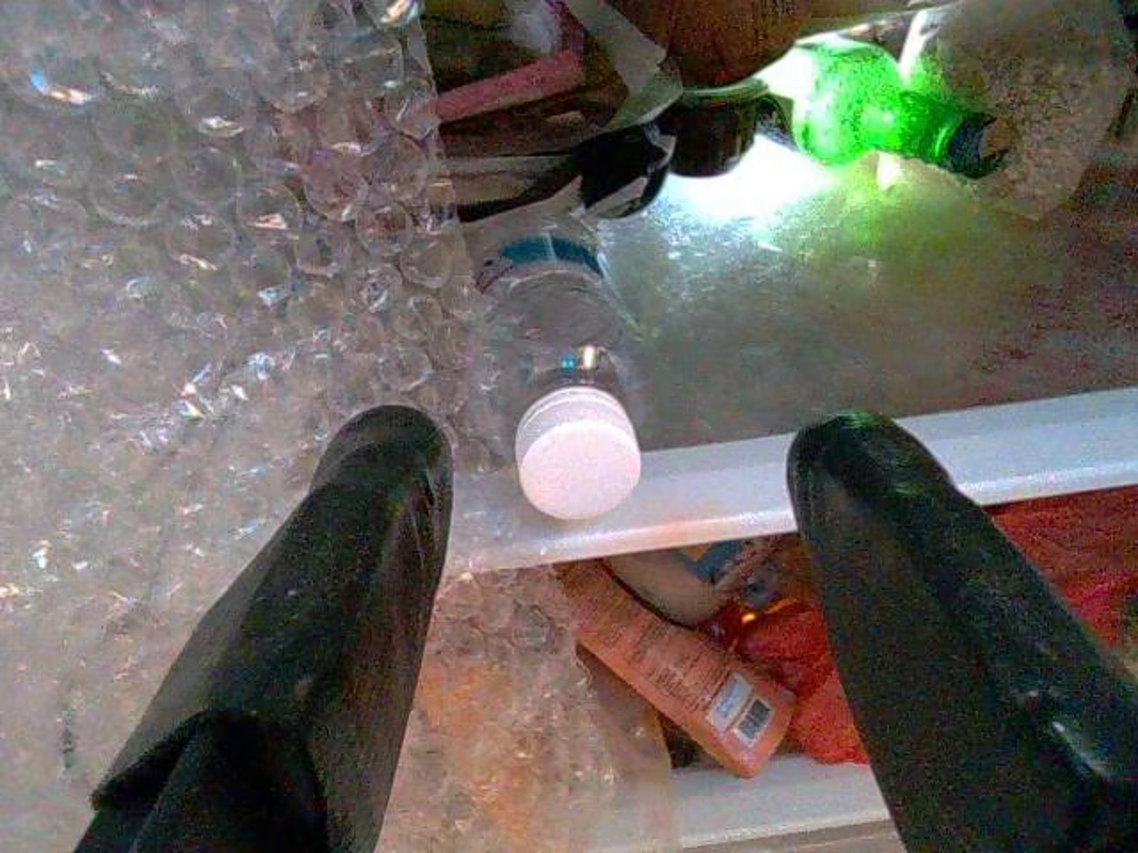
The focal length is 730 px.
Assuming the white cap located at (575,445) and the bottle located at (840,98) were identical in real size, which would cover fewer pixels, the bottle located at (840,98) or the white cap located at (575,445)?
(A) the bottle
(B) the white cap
(A)

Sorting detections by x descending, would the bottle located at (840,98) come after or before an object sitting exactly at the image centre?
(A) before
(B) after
(A)

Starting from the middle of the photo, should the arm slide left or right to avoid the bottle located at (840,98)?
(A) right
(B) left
(B)

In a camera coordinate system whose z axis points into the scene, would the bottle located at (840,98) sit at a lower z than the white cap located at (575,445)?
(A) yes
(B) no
(B)

